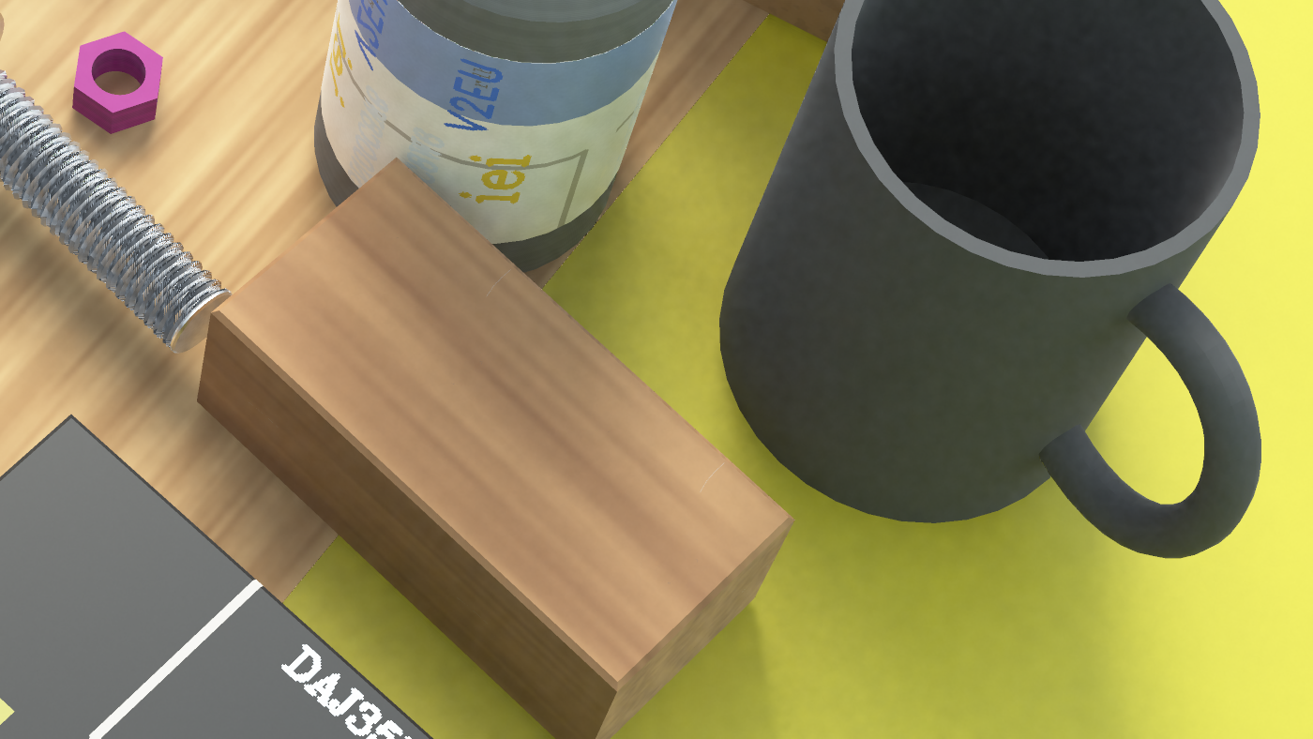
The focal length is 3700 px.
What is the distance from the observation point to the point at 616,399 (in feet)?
2.190

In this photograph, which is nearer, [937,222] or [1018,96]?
[937,222]

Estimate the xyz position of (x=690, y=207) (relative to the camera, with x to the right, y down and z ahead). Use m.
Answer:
(0.007, -0.032, 0.733)

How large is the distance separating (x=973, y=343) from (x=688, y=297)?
9.3 centimetres

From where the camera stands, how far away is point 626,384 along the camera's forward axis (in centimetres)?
66.9

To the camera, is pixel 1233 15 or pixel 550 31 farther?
pixel 1233 15

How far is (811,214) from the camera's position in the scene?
65.4 cm

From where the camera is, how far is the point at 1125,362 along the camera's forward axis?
2.224 ft

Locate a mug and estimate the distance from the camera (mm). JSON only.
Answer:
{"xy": [967, 329], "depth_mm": 642}

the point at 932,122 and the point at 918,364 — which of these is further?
the point at 932,122

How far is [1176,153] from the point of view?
2.222 feet

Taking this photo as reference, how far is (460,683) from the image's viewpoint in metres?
0.680

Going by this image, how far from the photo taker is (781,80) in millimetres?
751

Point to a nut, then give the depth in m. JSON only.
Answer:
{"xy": [122, 60], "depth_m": 0.720}

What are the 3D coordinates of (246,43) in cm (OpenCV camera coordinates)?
(-8.1, -6.4, 73.2)

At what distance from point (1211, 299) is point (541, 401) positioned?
0.156 metres

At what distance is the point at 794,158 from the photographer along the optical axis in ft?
2.169

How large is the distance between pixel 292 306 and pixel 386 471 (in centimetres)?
3.6

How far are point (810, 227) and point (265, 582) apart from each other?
121mm
